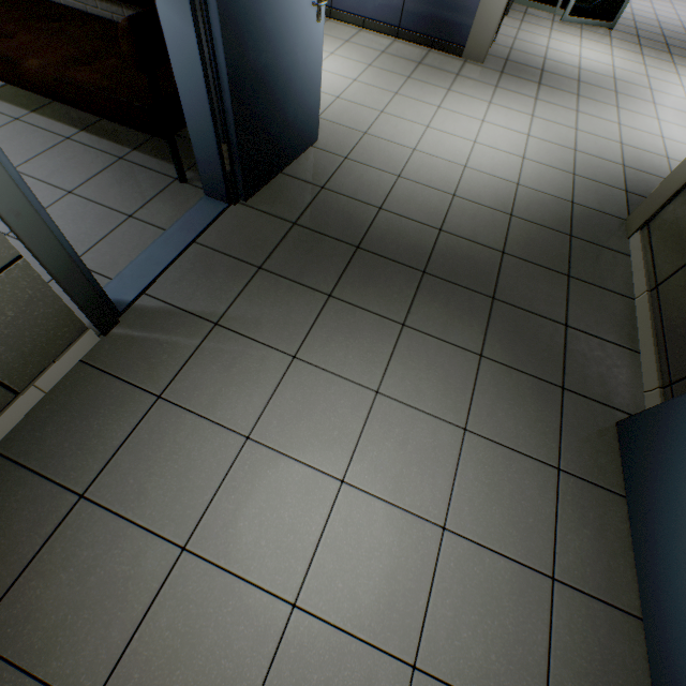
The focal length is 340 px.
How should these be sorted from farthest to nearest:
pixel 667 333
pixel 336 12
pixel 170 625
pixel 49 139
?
pixel 336 12
pixel 49 139
pixel 667 333
pixel 170 625

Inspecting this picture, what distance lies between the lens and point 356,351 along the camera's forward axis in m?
2.00

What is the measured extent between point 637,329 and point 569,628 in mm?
1905

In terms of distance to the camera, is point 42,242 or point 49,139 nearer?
point 42,242

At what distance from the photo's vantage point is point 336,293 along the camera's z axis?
2.21 m

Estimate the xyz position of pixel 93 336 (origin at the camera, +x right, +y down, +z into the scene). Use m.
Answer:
(-1.31, -0.04, 1.80)

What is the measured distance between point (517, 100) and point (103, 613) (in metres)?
5.66

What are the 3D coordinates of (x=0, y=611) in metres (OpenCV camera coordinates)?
(-1.24, 0.97, 1.24)

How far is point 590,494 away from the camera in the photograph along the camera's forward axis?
5.61ft

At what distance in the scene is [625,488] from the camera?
1.71 meters

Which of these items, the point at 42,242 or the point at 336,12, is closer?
the point at 42,242

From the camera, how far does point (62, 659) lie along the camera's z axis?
1.20 metres

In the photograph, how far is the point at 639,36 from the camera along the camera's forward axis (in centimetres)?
611

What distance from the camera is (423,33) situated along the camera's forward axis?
457 centimetres

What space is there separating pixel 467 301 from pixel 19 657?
2.63 meters

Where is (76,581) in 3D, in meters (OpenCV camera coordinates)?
(-1.02, 0.91, 1.31)

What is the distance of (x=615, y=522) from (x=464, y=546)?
0.78 meters

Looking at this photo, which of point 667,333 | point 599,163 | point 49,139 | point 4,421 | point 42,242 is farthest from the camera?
point 599,163

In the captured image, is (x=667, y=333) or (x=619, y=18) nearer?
(x=667, y=333)

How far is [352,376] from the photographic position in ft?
6.25

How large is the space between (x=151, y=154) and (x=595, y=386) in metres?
3.59

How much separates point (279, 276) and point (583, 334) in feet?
6.68

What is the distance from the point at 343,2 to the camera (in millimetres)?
4645
